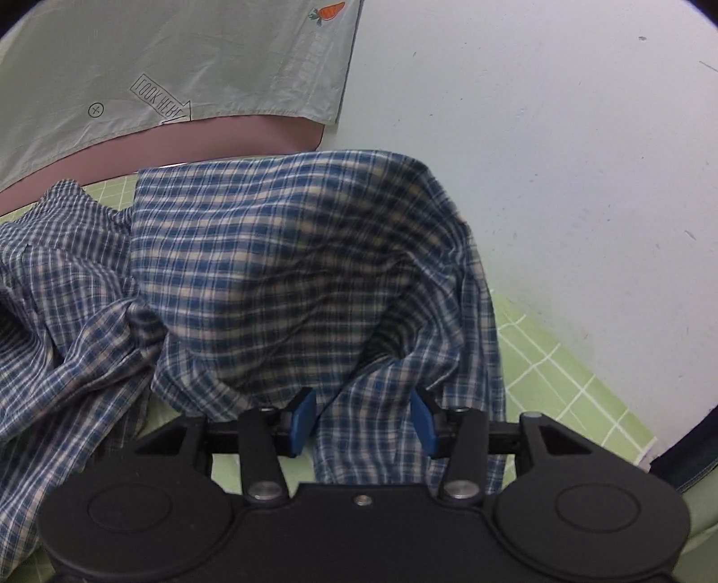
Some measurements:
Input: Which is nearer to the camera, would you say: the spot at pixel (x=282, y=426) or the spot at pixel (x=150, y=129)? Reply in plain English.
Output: Looks like the spot at pixel (x=282, y=426).
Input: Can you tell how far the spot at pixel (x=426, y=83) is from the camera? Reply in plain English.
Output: 12.9 inches, roughly.
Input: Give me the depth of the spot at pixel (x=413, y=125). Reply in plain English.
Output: The spot at pixel (x=413, y=125) sits about 14.6 inches away.
